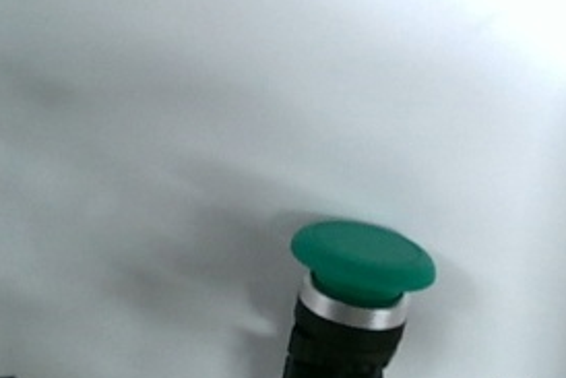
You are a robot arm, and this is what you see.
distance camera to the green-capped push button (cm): 21.1
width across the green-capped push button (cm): 3.6
